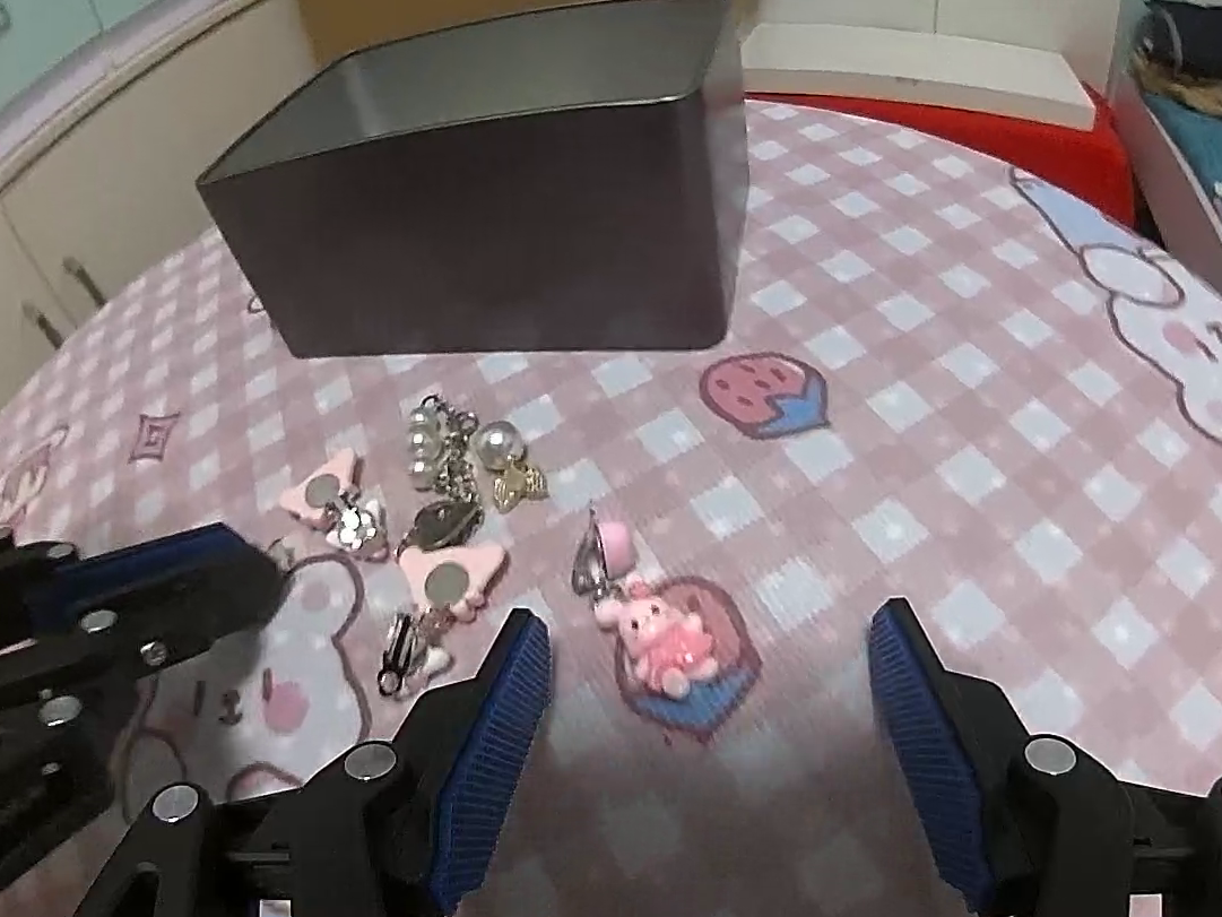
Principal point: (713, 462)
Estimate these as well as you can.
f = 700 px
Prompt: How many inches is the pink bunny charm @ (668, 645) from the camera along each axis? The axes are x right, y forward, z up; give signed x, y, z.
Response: (-0.2, 4.9, -1.4)

